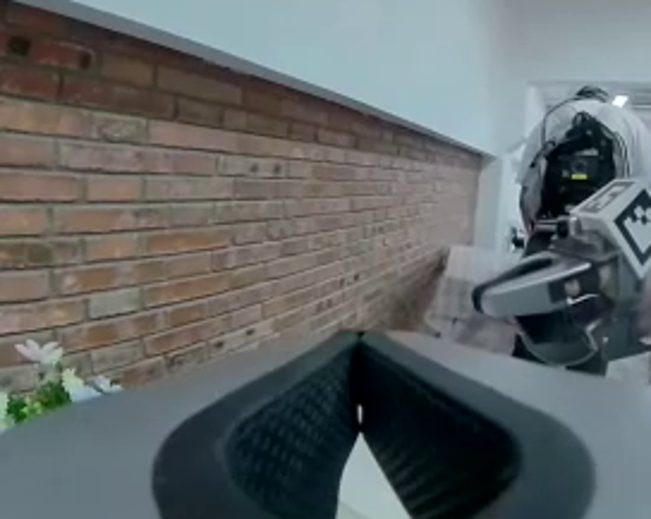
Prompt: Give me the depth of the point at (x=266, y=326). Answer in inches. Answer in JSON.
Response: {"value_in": 44.0}

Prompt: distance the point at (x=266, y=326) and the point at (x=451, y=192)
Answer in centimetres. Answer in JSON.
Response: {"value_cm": 169.0}

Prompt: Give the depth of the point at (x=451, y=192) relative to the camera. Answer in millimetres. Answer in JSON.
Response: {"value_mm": 2307}

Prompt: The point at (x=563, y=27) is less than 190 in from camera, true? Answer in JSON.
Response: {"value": true}

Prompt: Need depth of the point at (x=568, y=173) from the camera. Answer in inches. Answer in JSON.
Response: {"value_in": 42.2}

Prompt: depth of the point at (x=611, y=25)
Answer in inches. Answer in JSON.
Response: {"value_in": 79.5}

